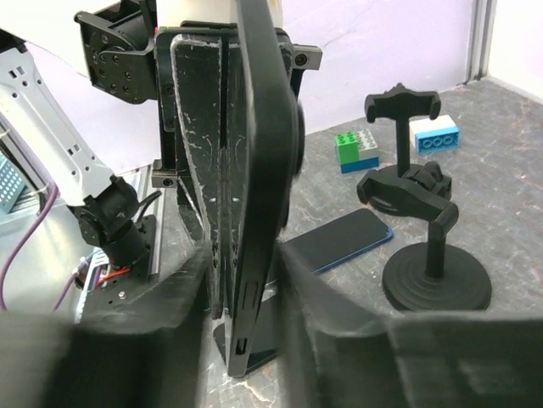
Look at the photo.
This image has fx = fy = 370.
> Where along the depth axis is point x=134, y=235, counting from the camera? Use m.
0.557 m
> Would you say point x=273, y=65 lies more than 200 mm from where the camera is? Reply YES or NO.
NO
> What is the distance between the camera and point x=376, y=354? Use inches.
1.8 in
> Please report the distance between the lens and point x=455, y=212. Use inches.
10.9 in
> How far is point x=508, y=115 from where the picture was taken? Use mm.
667 mm
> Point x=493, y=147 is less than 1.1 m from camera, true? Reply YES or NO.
YES
